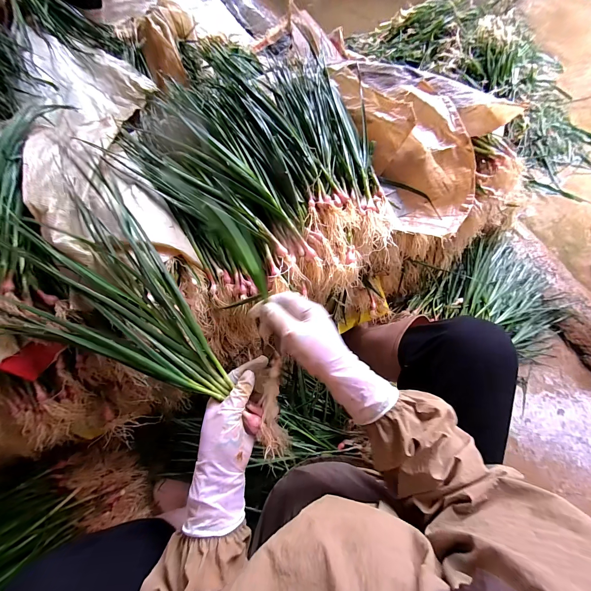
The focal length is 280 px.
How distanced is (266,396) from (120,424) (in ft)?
1.03

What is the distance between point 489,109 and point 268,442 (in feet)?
2.73

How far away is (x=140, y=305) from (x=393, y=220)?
45.7cm

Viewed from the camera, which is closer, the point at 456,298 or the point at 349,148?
the point at 349,148

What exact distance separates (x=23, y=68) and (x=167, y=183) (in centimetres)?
60.0

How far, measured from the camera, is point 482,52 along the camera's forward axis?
4.096 ft

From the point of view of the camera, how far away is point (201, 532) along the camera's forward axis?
11.96 inches

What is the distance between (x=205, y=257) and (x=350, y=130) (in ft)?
1.32

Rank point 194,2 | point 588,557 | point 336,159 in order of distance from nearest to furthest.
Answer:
point 588,557
point 336,159
point 194,2

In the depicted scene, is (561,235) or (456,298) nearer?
(456,298)

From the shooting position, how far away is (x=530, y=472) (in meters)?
0.77

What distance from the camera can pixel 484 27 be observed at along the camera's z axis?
1.23 meters

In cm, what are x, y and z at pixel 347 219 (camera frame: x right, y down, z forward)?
(9.3, -13.8, 49.9)

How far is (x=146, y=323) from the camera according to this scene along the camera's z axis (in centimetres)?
37.3

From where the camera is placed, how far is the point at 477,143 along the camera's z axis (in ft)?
2.13

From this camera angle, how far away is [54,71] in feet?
2.46

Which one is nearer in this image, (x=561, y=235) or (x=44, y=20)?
(x=44, y=20)

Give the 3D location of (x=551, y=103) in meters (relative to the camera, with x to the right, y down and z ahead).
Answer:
(1.369, -1.026, 1.472)

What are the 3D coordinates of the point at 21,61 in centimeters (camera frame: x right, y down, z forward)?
(-68.3, -58.4, 68.7)

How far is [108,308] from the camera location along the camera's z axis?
0.37 meters

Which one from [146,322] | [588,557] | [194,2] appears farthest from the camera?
[194,2]

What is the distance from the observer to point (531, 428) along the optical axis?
2.658 ft

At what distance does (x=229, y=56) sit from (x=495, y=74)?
1189 mm
